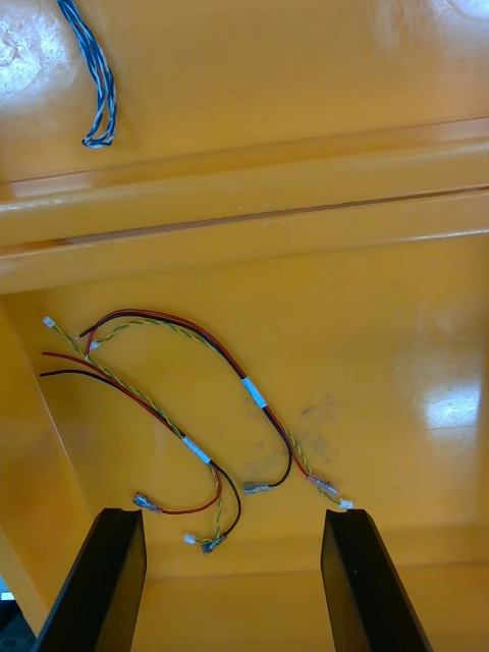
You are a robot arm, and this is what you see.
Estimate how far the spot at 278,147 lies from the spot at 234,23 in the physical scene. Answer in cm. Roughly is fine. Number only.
5
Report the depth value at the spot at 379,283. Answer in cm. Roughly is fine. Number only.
21
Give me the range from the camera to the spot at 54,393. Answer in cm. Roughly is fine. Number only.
25
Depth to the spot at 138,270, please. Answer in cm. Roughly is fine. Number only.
14
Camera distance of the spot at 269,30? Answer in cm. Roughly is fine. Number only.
17
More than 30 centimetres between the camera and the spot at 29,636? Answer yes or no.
yes
